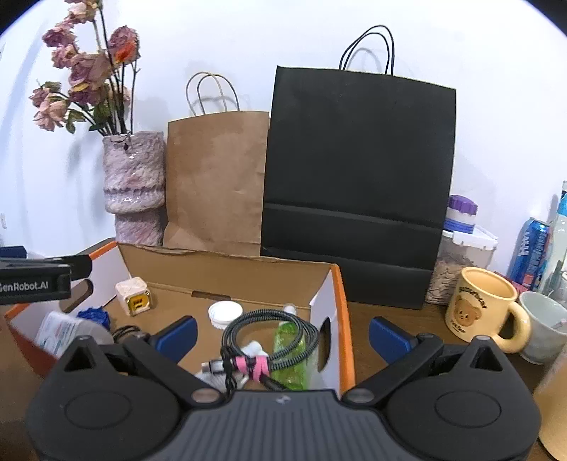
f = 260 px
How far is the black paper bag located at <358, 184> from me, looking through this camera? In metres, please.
0.319 m

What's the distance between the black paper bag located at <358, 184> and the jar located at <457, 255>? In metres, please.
0.180 m

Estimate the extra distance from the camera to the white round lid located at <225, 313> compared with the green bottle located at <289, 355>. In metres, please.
0.086 m

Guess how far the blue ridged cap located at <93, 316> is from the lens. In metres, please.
0.243 m

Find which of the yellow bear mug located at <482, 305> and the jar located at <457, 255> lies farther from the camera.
the jar

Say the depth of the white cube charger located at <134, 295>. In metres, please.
0.286 m

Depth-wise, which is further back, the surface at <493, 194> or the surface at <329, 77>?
the surface at <493, 194>

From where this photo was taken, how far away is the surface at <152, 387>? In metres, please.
0.052 m

